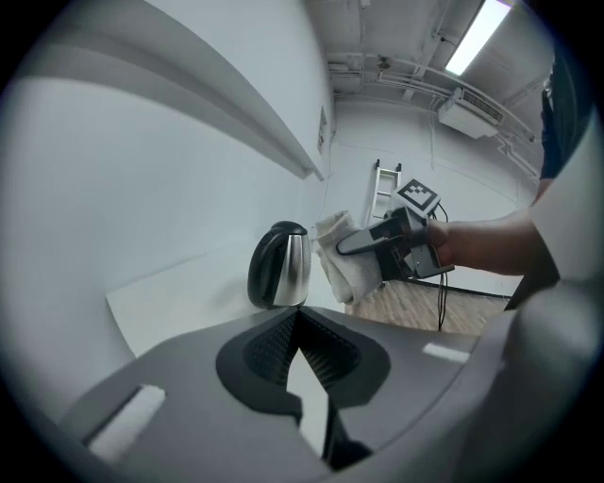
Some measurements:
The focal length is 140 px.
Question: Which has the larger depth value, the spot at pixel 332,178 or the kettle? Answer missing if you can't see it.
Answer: The spot at pixel 332,178.

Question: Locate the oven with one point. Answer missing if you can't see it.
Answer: missing

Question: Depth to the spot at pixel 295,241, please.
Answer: About 31.8 cm.

